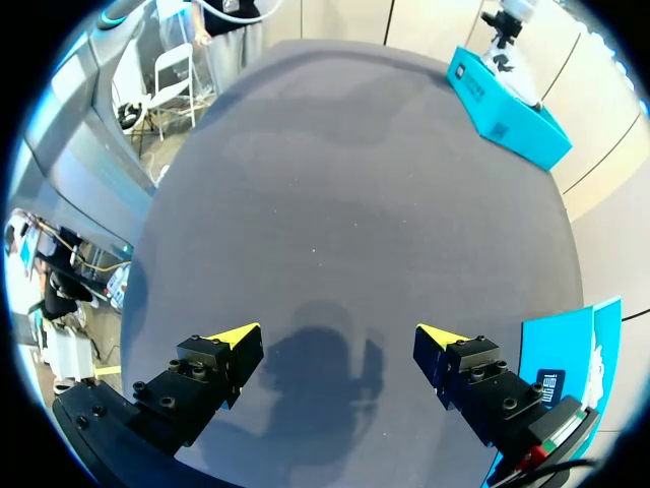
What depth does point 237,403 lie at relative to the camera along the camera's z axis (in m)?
0.184

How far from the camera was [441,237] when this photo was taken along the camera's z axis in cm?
27.1

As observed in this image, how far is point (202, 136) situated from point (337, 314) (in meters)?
0.409

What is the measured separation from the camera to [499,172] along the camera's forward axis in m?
0.334

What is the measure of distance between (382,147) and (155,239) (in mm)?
396

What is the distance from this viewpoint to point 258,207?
269mm

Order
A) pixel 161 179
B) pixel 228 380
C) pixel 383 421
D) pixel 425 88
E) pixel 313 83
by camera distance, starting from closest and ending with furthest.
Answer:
pixel 228 380 → pixel 383 421 → pixel 161 179 → pixel 313 83 → pixel 425 88

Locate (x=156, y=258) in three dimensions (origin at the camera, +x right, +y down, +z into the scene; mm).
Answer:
(-273, 13, 234)

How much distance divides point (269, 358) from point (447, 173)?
377mm

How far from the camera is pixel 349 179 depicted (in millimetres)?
292

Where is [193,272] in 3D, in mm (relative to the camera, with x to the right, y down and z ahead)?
(-192, 30, 234)

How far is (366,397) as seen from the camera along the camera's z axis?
7.88 inches

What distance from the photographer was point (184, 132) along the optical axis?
4.414ft

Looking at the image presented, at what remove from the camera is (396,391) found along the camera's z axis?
8.00 inches

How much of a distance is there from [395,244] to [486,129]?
1.287ft

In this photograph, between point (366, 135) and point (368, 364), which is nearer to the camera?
point (368, 364)

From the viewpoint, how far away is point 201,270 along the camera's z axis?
0.235m

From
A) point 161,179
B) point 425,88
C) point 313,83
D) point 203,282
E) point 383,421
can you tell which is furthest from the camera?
point 425,88

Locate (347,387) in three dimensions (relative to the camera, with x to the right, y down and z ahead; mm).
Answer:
(10, 153, 203)

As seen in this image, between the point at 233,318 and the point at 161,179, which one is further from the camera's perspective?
the point at 161,179

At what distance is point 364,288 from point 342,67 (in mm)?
581

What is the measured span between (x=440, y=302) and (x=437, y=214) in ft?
0.413

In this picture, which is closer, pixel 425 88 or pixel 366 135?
pixel 366 135
